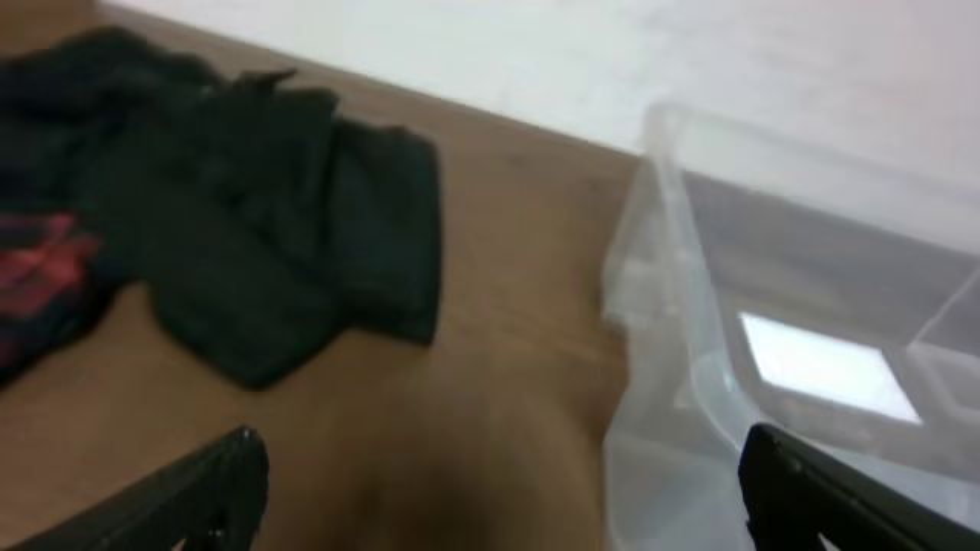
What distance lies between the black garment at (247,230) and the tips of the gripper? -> Around 0.243 metres, I'd say.
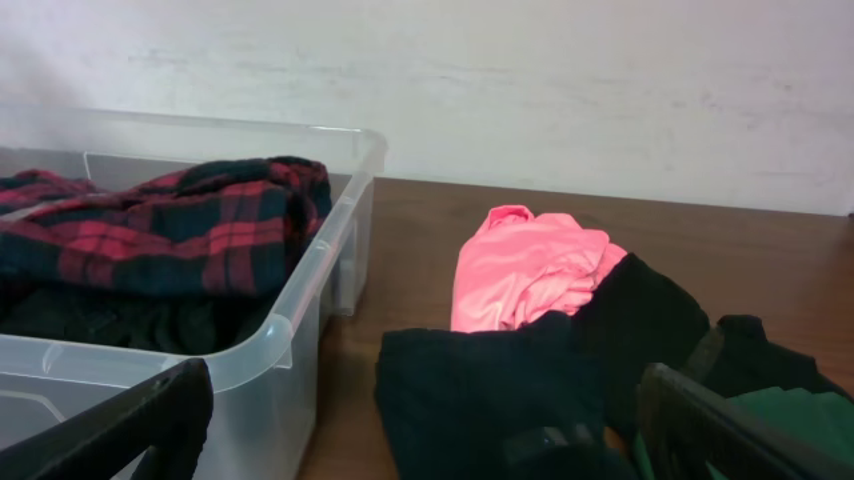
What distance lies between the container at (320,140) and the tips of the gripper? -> Around 0.313 metres, I'd say.
